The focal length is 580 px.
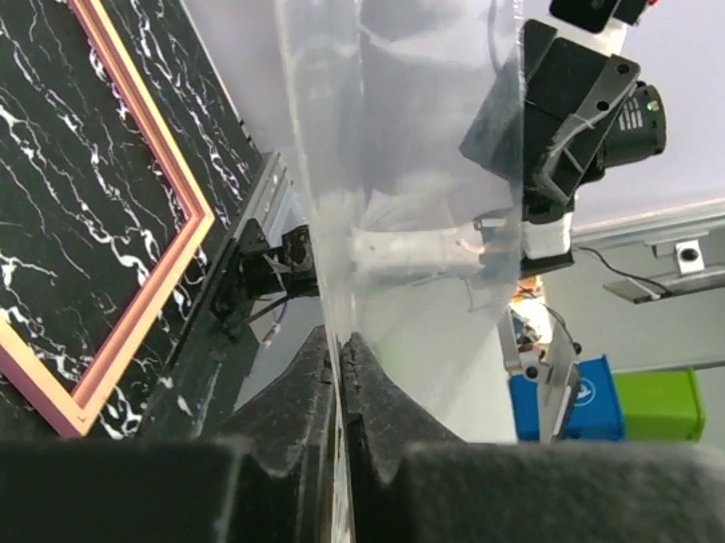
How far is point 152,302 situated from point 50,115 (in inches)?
7.75

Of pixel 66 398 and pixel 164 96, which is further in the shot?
pixel 164 96

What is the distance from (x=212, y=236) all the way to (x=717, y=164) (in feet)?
2.64

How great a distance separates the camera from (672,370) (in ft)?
9.97

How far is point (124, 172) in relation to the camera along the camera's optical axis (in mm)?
595

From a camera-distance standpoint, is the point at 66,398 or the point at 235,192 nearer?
the point at 66,398

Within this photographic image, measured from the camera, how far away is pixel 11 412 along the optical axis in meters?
0.41

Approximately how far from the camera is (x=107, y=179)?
56.5 centimetres

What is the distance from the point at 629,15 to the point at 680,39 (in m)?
0.54

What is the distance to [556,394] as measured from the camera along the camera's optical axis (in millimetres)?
976

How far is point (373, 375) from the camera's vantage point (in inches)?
4.31

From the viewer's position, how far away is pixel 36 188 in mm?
477

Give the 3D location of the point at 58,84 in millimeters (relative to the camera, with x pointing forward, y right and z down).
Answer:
(524, -283, -173)

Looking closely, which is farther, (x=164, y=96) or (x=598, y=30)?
(x=164, y=96)

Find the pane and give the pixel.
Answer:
[406, 146]

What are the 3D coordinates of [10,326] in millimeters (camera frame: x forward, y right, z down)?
(427, -267, 41)

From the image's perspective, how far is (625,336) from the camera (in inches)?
127.61

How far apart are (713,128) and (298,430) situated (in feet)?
3.35
